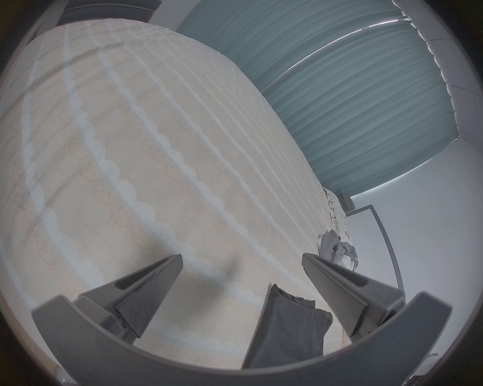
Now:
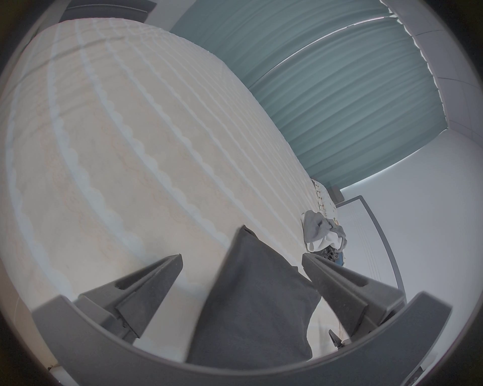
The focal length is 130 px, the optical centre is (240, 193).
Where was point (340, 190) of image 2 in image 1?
[351, 197]
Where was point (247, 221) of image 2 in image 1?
[277, 274]
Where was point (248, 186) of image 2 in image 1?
[277, 233]
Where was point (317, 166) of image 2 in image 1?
[329, 173]
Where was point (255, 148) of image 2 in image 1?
[278, 178]
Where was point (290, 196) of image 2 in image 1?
[309, 222]
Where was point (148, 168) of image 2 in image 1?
[186, 259]
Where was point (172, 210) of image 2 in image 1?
[218, 295]
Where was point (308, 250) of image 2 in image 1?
hidden
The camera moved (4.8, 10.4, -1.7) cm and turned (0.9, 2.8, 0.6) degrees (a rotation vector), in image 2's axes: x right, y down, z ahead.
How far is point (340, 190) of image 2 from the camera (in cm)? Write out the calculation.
In image 1: (351, 197)
Lens distortion: too large to triangulate
Depth ≈ 149.6 cm
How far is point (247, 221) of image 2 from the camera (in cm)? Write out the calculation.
In image 1: (277, 274)
Lens distortion: too large to triangulate
Depth ≈ 23.4 cm
